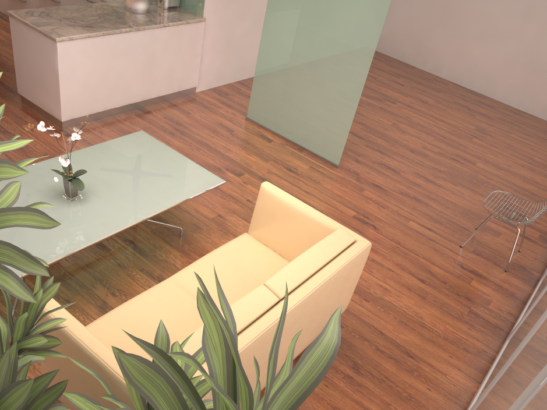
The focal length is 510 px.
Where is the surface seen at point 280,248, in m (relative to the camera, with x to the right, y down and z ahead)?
(0.05, 0.30, 3.55)

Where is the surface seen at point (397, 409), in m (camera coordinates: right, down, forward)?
(0.78, 1.29, 3.16)

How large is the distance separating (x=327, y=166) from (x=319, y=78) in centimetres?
91

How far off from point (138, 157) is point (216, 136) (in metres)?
1.86

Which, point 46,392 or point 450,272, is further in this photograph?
point 450,272

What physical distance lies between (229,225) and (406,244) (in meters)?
1.64

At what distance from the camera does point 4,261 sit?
4.75ft

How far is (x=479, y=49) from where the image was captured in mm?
8696

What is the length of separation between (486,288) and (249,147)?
279cm

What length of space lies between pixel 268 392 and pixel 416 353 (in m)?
3.02

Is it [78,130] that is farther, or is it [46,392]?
[78,130]

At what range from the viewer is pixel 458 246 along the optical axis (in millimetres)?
4864

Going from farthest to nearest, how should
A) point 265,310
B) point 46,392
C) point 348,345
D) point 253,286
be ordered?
point 348,345, point 253,286, point 265,310, point 46,392

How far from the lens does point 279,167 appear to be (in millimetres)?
5431

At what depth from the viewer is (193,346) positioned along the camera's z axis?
2.20 meters

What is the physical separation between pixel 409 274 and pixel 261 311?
2.23 m

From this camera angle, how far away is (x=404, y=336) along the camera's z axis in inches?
146

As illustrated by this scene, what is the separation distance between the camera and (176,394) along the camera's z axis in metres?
1.01

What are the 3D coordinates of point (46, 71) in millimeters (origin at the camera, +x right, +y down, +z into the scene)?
(-2140, -1256, 4957)

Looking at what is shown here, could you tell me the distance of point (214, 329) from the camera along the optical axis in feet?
2.91

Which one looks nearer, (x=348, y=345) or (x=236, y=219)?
(x=348, y=345)

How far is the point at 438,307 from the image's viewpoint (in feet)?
13.3

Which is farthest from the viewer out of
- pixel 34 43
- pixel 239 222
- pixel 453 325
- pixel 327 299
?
pixel 34 43
